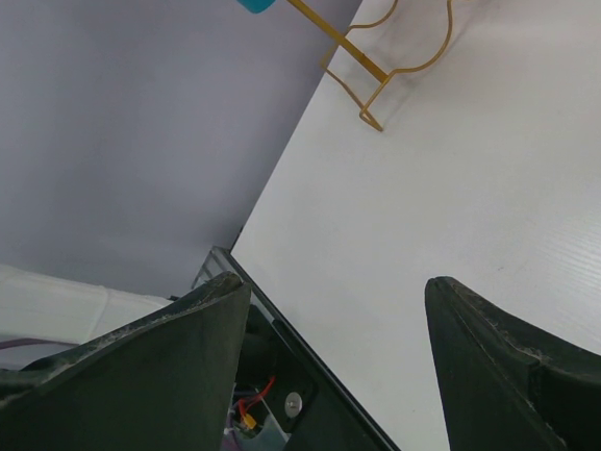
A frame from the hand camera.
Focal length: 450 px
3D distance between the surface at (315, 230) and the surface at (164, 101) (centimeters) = 30.9
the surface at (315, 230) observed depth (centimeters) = 62.6
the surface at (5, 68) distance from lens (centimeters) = 60.7
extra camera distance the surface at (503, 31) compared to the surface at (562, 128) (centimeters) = 8.8
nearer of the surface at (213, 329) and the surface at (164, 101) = surface at (213, 329)
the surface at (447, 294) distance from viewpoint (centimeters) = 12.2
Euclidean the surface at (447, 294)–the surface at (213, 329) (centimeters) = 6.3
